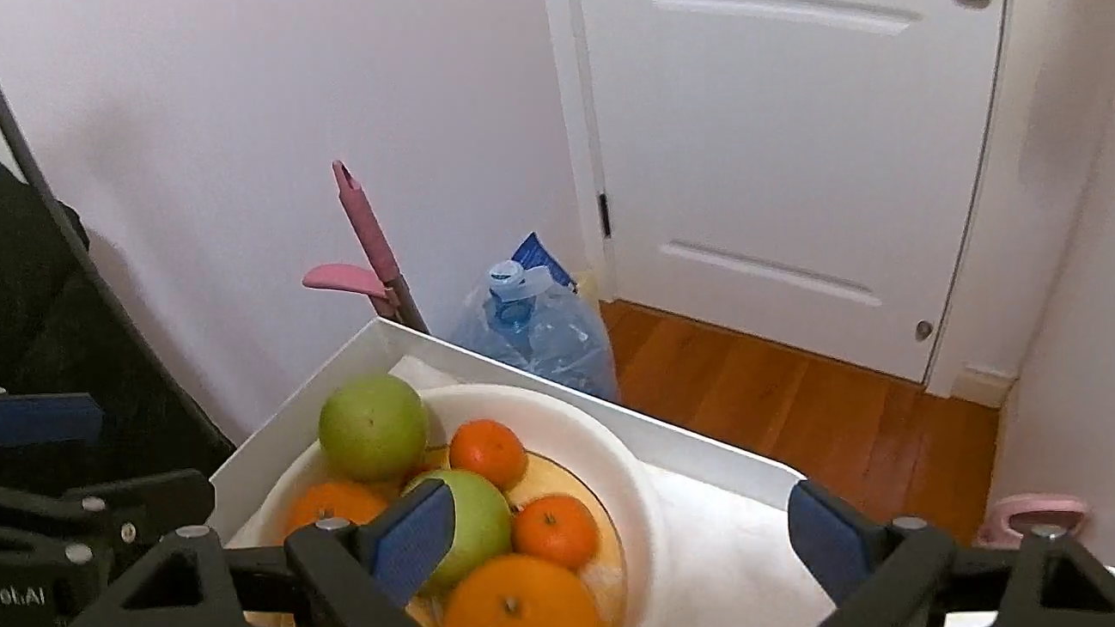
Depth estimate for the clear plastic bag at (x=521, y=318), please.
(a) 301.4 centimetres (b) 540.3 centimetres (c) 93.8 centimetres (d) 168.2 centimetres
(c)
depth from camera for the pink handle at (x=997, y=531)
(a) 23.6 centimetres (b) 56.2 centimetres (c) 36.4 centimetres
(b)
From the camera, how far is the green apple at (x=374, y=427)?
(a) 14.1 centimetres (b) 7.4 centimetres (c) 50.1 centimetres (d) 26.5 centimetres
(d)
